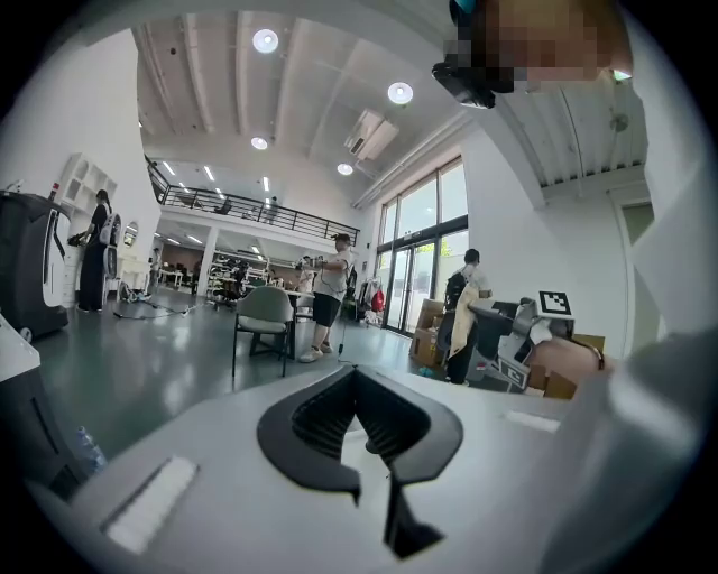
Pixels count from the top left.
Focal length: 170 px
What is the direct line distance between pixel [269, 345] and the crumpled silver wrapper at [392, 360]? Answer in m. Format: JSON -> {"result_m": null}
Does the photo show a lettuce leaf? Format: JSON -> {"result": false}
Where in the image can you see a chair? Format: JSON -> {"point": [265, 316]}
